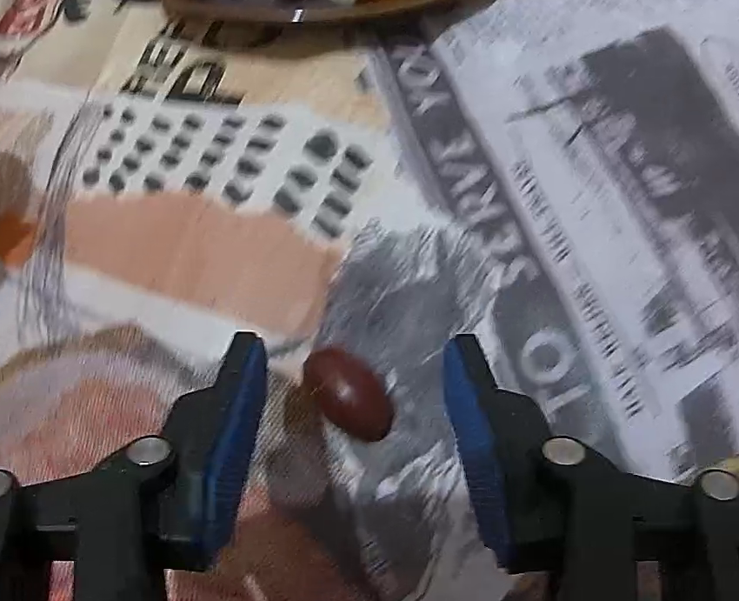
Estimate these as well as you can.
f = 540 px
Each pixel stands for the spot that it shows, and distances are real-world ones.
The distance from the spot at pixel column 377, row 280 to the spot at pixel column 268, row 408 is 5.3 cm.
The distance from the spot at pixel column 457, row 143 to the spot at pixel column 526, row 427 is 12.9 cm.
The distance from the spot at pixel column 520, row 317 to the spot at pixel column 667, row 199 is 7.4 cm.
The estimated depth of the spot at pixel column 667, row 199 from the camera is 17.1 cm.
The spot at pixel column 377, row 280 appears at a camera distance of 17.1 cm.
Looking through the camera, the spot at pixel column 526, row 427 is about 9.1 cm away.
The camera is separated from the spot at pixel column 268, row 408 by 15.5 cm.
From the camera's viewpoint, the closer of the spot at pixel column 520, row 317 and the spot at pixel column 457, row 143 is the spot at pixel column 520, row 317.
